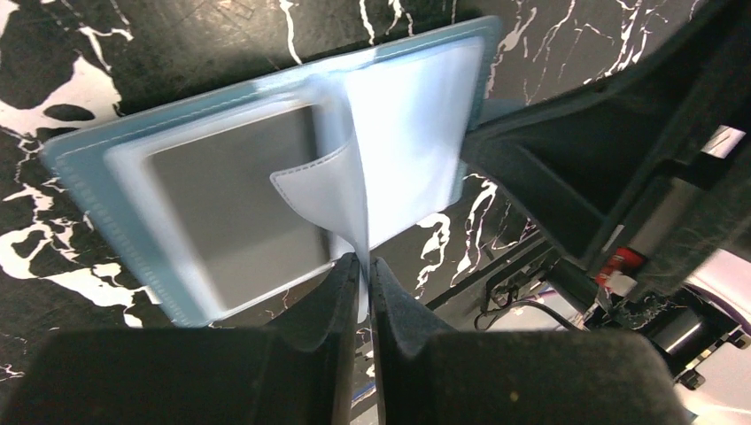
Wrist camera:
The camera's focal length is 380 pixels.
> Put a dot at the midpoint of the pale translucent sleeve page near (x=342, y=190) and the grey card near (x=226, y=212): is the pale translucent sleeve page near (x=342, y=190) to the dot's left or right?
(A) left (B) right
(B) right
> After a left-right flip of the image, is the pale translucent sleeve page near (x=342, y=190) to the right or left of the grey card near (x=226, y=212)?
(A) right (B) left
(B) left
